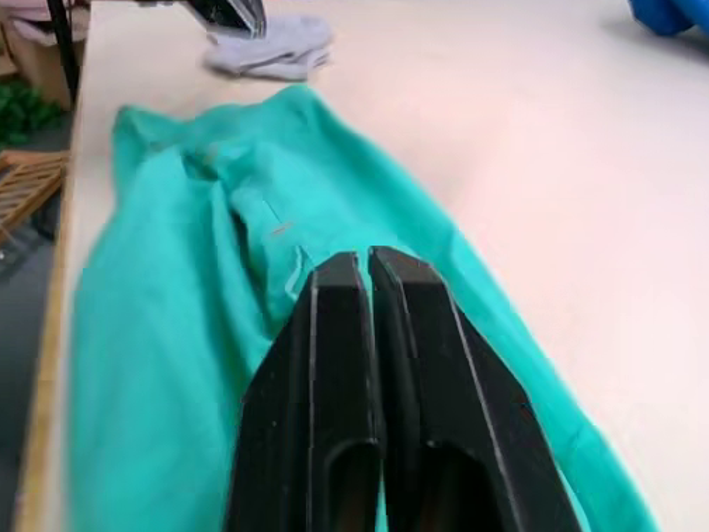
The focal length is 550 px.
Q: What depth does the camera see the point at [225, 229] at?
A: 25.3 centimetres
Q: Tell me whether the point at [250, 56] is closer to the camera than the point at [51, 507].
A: no
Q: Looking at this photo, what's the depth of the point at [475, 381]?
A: 6.6 centimetres
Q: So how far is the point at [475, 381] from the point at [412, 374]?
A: 0.8 centimetres
